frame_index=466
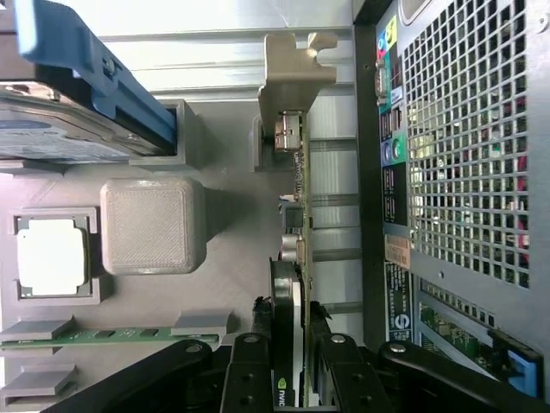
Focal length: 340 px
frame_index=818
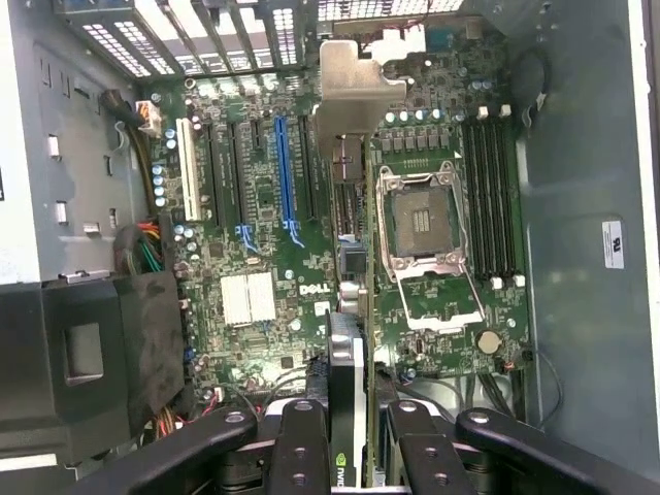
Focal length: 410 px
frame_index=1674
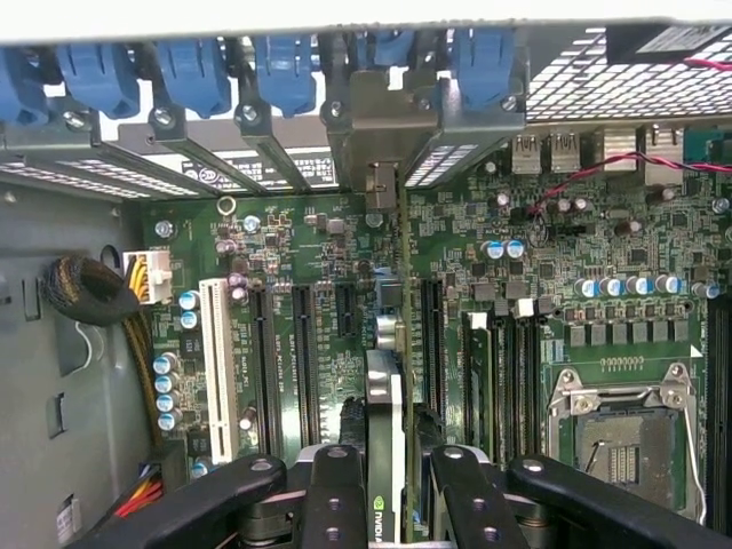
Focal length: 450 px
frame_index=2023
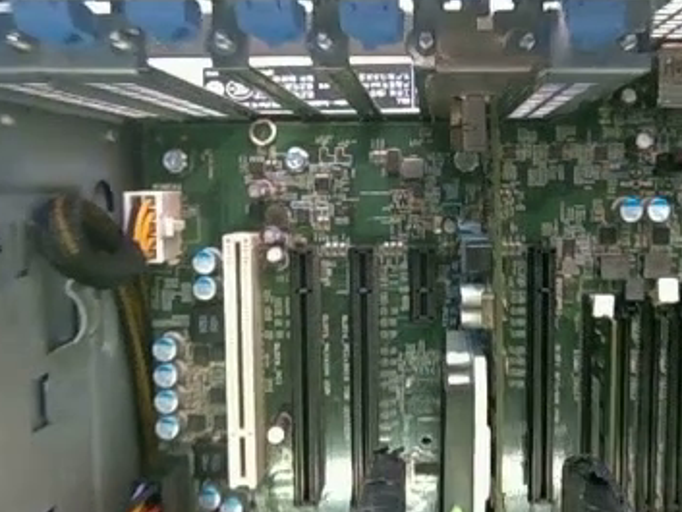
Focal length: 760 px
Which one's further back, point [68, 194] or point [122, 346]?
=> That would be point [122, 346].
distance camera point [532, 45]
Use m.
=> 0.149 meters from the camera.
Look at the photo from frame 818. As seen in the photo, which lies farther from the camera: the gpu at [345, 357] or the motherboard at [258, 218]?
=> That's the motherboard.
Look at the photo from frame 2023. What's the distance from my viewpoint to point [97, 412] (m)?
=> It's about 0.254 meters away.
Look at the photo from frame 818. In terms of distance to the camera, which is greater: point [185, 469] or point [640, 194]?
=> Point [640, 194] is further.
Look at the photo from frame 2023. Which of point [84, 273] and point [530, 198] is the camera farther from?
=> The farther one is point [530, 198].
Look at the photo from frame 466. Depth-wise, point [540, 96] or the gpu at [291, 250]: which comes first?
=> It looks like point [540, 96] is nearer.
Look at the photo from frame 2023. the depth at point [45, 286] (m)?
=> Estimated at 0.223 meters.
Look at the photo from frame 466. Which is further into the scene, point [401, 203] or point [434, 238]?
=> That would be point [401, 203].
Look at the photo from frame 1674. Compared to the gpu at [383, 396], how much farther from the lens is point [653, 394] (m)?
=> Point [653, 394] is farther by 0.088 meters.
